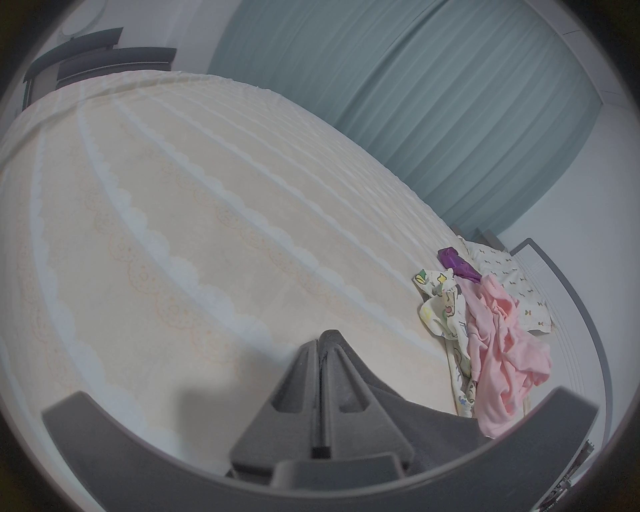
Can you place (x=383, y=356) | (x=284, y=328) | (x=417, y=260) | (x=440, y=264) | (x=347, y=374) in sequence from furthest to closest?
(x=440, y=264)
(x=417, y=260)
(x=383, y=356)
(x=284, y=328)
(x=347, y=374)

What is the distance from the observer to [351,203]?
0.273 meters

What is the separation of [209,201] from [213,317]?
97 millimetres

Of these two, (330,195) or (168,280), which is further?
(330,195)

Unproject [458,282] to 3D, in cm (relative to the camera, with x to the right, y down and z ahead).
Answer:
(26.5, 5.0, 27.3)

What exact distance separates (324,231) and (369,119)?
134.6 centimetres

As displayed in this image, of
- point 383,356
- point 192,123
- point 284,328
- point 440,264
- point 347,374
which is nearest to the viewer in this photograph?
point 347,374

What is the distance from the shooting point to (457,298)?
20.8cm

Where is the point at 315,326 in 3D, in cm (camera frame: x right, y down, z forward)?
(-0.3, 4.9, 11.6)

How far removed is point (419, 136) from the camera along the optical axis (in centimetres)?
97.7

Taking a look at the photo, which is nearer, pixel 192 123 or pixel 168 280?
pixel 168 280

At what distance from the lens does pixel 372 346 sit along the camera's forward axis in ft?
0.424

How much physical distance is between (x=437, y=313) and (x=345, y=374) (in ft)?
0.566

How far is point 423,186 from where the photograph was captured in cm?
116.2

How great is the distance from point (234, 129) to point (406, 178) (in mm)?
1307

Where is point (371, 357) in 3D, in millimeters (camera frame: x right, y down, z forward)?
(41, 80, 122)

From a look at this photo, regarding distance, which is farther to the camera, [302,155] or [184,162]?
[302,155]

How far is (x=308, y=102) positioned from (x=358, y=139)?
0.504 metres

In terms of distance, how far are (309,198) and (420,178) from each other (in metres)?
1.320

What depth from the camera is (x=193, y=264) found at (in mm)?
95

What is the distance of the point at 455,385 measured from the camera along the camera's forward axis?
0.464 ft

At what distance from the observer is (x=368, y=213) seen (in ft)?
0.948

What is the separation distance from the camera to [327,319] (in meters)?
0.124
